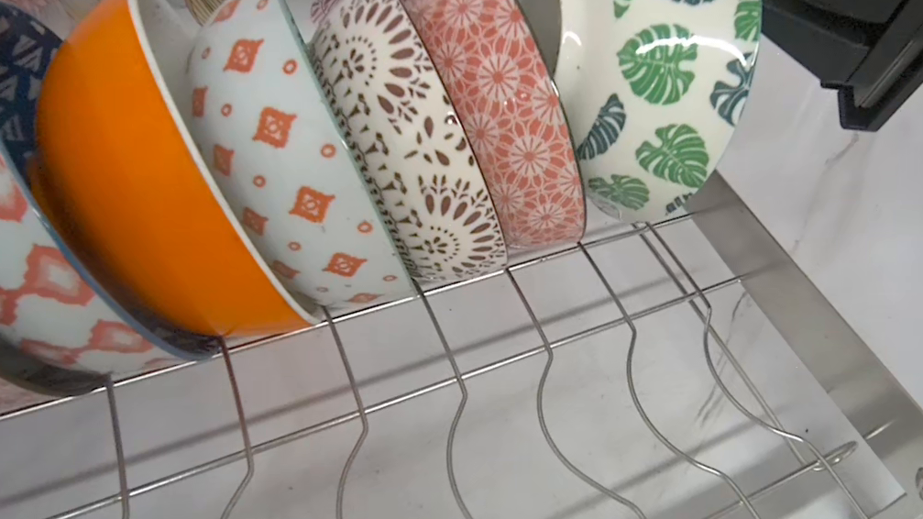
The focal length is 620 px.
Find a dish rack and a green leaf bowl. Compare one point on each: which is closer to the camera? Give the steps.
Dish rack: pixel (824, 356), depth ≈ 24.3 cm
Green leaf bowl: pixel (654, 81), depth ≈ 19.5 cm
Depths: 19.5 < 24.3
Closer to the camera: green leaf bowl
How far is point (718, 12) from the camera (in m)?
0.189
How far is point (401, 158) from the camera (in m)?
0.196
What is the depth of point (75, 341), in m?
0.174
